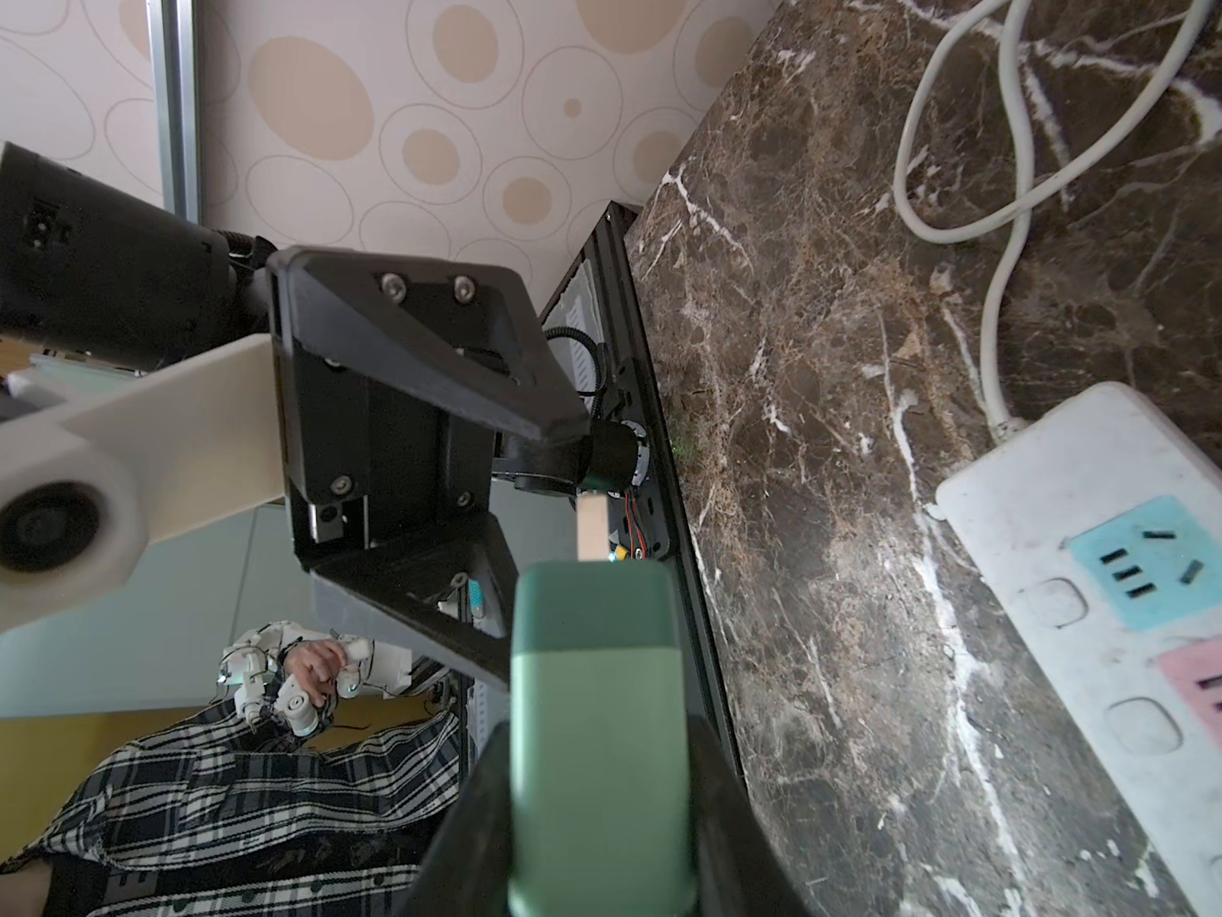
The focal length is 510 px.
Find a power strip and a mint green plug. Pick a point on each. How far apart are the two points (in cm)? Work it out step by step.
Power strip: pixel (1170, 609), depth ~ 17.4 cm
Mint green plug: pixel (599, 750), depth ~ 7.4 cm
Offset in the image plane ~ 19.5 cm
Depth offset = 17.4 - 7.4 = 10.0 cm
Total distance = sqrt(offset in the image plane**2 + depth offset**2) = sqrt(19.5**2 + 10.0**2) = 21.9 cm
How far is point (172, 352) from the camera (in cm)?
18.4
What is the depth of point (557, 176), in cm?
58.2
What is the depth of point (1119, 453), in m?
0.190
